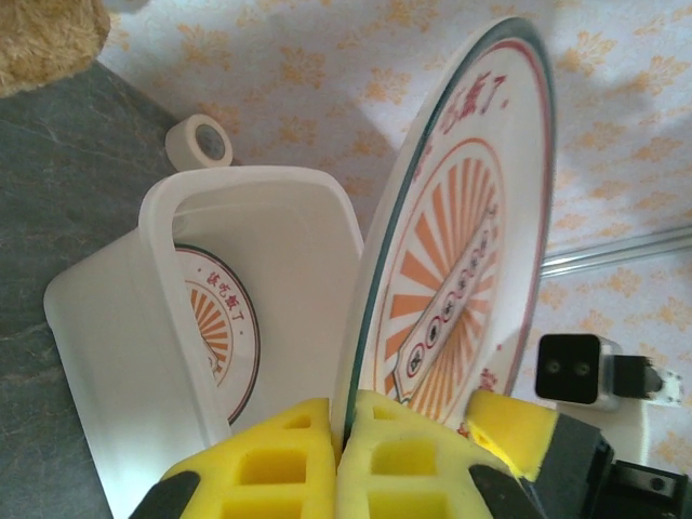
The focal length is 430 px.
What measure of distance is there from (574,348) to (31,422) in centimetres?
37.3

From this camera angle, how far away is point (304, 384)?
464 millimetres

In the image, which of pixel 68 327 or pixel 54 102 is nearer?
pixel 68 327

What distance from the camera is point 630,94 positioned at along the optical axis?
0.468 meters

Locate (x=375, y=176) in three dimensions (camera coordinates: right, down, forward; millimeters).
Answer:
(50, -119, 604)

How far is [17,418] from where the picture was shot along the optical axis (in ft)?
0.978

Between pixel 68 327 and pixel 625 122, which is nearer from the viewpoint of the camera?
pixel 68 327

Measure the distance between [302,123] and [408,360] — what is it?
1.395 ft

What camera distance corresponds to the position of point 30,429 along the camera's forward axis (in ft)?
0.993

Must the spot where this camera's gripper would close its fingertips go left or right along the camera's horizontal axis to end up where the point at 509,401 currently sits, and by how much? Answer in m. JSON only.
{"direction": "right", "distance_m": 0.075}

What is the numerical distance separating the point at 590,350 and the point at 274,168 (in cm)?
24.2

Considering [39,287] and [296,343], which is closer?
[39,287]

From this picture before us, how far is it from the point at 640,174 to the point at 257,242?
21.68 inches

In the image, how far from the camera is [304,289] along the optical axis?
442mm

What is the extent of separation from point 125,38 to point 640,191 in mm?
714

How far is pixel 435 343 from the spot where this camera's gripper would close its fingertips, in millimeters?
66

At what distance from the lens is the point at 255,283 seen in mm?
467

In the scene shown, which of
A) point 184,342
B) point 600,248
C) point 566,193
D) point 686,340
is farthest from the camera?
point 600,248

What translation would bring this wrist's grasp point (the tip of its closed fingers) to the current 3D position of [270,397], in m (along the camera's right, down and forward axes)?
(-0.082, 0.123, 0.395)

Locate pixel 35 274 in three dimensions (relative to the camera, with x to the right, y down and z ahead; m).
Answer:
(-0.238, 0.011, 0.328)

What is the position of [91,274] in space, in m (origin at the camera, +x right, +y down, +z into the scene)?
(-0.168, 0.009, 0.285)

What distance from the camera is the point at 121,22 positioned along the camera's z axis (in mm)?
384

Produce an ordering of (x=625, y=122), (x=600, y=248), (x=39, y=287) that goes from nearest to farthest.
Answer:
(x=39, y=287), (x=625, y=122), (x=600, y=248)

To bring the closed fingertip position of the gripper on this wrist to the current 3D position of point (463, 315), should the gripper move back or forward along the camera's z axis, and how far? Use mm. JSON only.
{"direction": "forward", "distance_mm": 73}

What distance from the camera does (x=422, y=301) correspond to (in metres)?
0.134

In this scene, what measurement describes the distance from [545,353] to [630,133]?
407mm

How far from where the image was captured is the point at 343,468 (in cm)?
6.3
